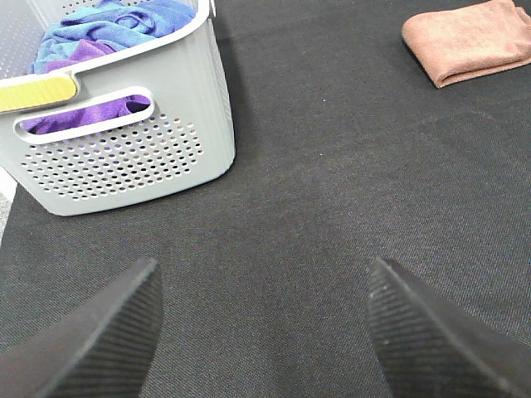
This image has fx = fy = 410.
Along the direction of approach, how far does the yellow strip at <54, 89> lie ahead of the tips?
23.2 cm.
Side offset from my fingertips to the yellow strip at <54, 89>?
16.2 cm left.
